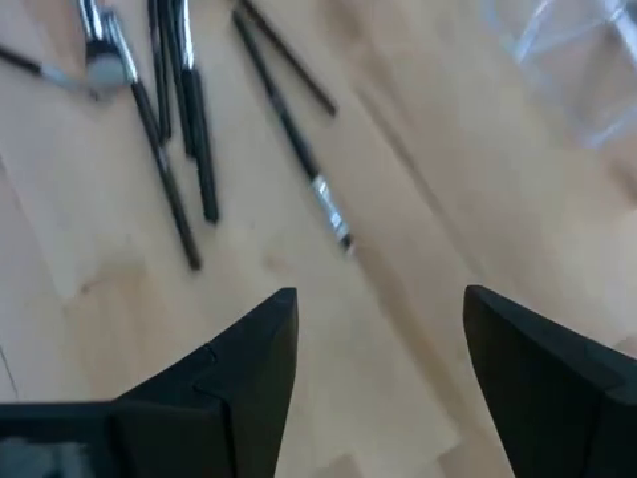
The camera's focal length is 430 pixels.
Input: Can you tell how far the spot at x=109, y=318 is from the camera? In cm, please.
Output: 21.4 centimeters
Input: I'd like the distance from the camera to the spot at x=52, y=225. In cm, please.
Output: 22.7 centimeters
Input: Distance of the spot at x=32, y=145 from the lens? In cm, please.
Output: 23.8 centimeters
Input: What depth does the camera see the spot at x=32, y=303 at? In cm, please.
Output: 22.1 centimeters
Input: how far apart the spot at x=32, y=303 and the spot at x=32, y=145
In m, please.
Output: 0.084 meters
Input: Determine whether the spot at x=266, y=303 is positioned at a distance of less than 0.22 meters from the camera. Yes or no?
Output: Yes
